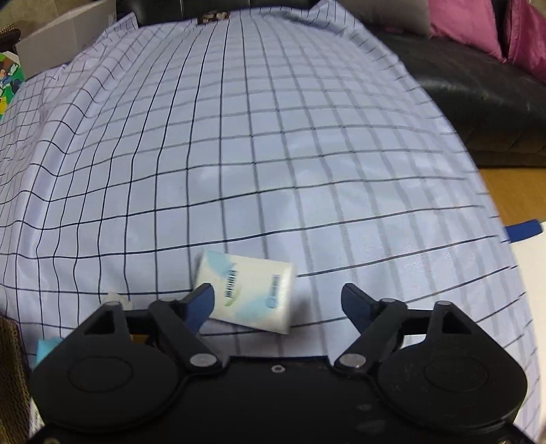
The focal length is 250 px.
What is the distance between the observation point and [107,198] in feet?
0.741

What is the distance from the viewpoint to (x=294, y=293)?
19.4 cm

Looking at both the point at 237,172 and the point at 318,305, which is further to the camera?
the point at 237,172

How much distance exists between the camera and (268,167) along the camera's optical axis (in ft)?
0.784

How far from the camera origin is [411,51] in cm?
46.7

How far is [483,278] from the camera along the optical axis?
0.183 meters

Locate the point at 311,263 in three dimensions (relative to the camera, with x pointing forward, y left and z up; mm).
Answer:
(201, -25, -31)

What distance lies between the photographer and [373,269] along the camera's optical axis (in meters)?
0.195

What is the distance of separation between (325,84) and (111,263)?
339 millimetres

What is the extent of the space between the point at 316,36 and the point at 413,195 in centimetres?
44.5

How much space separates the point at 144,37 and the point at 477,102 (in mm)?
812

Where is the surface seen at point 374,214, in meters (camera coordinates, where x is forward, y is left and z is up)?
(0.214, -0.084, 0.009)

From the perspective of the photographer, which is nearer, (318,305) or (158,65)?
(318,305)

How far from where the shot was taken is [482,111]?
0.436 m

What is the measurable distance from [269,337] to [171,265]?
0.103 meters

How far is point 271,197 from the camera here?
0.224 meters

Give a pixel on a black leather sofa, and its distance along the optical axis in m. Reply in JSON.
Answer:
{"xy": [477, 102], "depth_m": 0.421}

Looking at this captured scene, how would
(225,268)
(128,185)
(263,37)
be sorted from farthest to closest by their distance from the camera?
(263,37) → (128,185) → (225,268)
